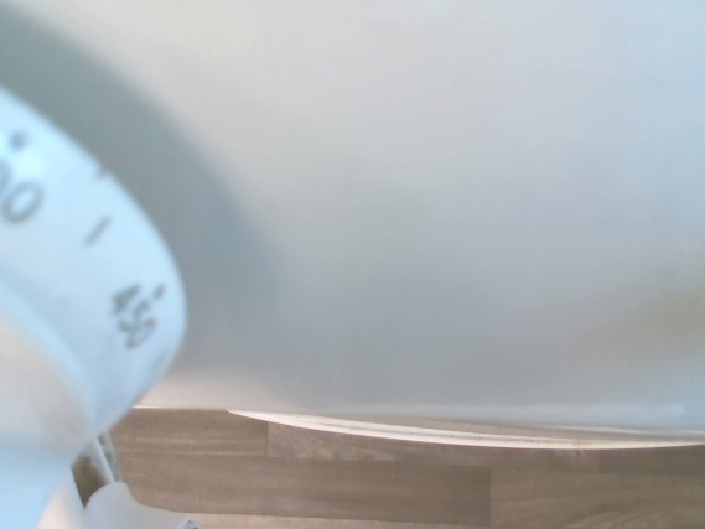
**Question:** The surface at <434, 527> is how far from the camera? (in cm)
**Answer:** Around 91.1 centimeters

**Question:** Estimate the true distance between the surface at <434, 527> and the surface at <642, 461>. (in cm)
**Answer:** Around 26.1 centimeters

**Question:** Would you say the surface at <196, 480> sits under 54 centimeters away from the camera?
**Answer:** No

**Question:** If I'm looking through this camera, how far away is the surface at <384, 463>? (in cm)
**Answer:** Around 92.2 centimeters

**Question:** Depth to the surface at <177, 504>, please. (in cm)
**Answer:** Around 92.3 centimeters

**Question:** In the actual world, the surface at <177, 504> is how far from the surface at <440, 524>? (in cm)
**Answer:** Around 31.8 centimeters

